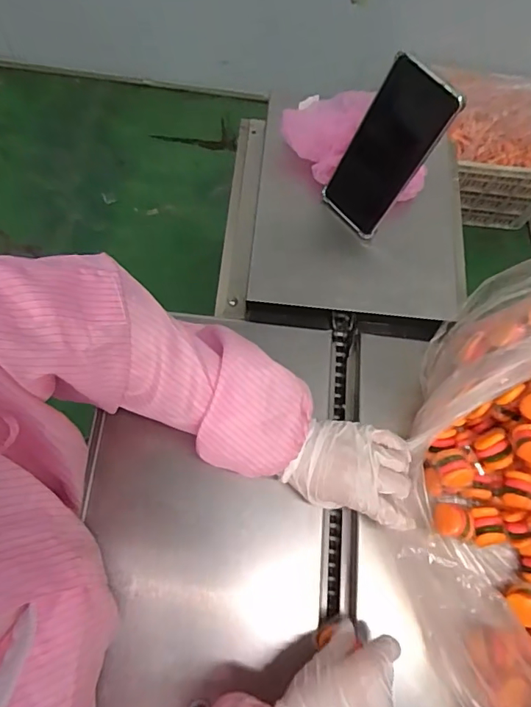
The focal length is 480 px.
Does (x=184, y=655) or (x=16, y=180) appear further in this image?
(x=16, y=180)

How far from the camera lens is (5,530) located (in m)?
0.275

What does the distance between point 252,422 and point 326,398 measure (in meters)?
0.165

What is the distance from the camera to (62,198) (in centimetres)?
156.9

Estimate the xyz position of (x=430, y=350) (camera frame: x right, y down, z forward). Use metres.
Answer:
(0.176, -0.003, 0.516)

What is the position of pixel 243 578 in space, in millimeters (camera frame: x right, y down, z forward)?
(-21, 210, 452)

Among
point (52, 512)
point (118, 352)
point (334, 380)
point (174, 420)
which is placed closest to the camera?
point (52, 512)

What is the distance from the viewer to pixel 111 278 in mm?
384

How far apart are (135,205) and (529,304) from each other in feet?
4.313

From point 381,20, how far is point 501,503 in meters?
1.499

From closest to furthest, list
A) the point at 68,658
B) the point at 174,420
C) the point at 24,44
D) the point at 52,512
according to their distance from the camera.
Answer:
the point at 68,658, the point at 52,512, the point at 174,420, the point at 24,44

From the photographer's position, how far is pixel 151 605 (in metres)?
0.437

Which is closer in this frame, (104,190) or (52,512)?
(52,512)

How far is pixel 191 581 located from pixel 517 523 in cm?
30.7

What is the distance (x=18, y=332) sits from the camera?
303 mm

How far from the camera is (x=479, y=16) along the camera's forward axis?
4.687ft

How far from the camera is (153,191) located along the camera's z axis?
1.547 m

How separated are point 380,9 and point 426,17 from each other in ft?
0.497

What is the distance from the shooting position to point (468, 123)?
1.265 m

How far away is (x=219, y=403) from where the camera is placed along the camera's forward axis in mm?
408

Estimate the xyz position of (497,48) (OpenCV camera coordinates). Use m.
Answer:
(0.733, -0.963, 1.530)

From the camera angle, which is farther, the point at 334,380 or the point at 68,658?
the point at 334,380

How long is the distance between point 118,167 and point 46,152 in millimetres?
245
